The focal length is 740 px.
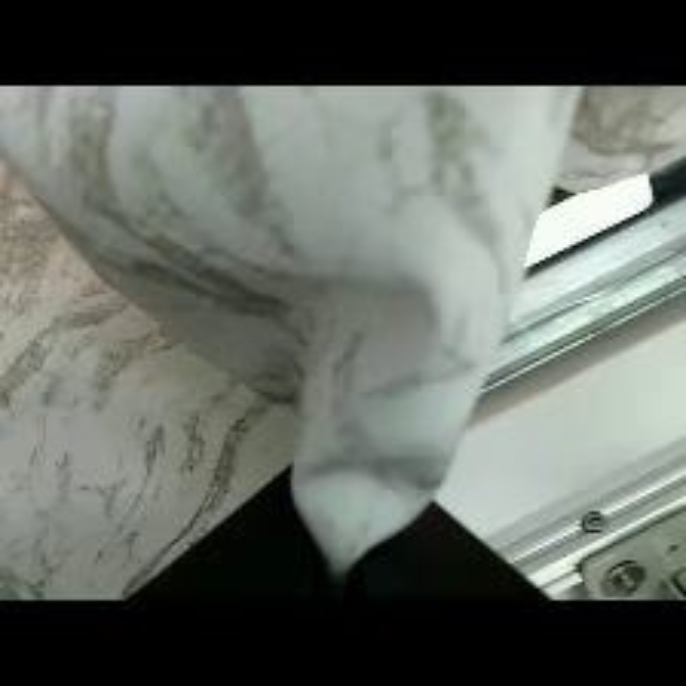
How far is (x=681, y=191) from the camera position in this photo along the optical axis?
23.8cm

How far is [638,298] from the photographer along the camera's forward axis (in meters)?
0.254

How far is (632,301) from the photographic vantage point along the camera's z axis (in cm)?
25.5

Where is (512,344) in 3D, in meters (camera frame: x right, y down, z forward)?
(0.067, -0.004, 0.255)

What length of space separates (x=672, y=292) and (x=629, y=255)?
0.023 metres

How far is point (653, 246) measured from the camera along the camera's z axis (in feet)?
0.809

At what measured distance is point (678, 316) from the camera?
0.257 metres

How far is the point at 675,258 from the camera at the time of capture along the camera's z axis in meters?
0.250

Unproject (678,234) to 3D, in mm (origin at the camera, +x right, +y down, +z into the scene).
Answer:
(120, -40, 245)

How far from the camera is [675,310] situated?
25.6 cm

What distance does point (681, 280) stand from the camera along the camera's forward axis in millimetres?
254

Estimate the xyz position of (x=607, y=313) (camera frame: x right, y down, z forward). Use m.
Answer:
(0.100, -0.014, 0.255)

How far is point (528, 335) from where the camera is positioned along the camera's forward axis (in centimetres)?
25.5
